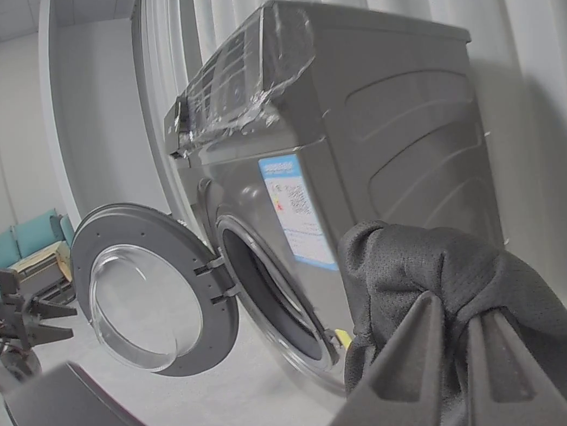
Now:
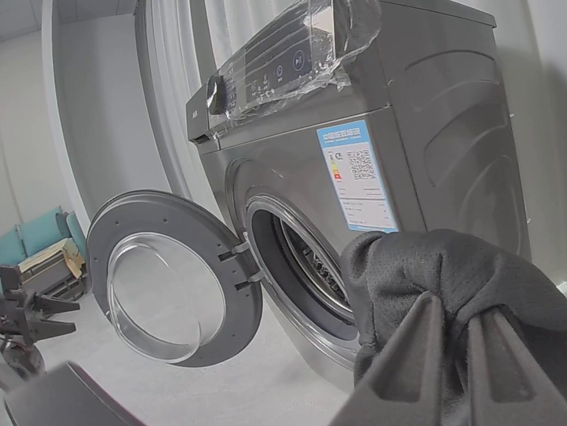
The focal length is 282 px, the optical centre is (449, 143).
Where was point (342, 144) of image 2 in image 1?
[280, 177]
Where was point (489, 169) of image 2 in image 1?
[454, 193]
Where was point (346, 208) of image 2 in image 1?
[291, 239]
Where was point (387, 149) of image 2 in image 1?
[321, 185]
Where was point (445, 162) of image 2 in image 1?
[395, 192]
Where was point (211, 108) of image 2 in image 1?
[178, 128]
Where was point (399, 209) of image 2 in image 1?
[337, 244]
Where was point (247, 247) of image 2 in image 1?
[222, 262]
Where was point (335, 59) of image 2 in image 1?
[262, 93]
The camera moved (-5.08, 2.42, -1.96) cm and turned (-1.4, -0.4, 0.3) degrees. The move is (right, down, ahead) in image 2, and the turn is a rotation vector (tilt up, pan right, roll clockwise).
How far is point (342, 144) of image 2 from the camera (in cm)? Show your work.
Match in image 1: (280, 177)
Lens distortion: too large to triangulate
Depth by eye ≈ 24.7 cm
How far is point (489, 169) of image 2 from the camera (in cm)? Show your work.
Match in image 1: (454, 193)
Lens distortion: small
Corrected for the turn = (454, 193) rotated by (1.4, 0.4, -0.3) degrees = (456, 186)
Shift in x = 456 − 489 = -33 px
Pixels from centre = 456 − 449 = 7 px
Depth = (focal length × move right − pixels from centre × move ahead) ÷ shift = (282 × (-5.08) − 7 × (-1.96)) ÷ (-33) = (-1432.56 − (-13.72)) ÷ (-33) = -1418.84 ÷ (-33) = 43.0 cm
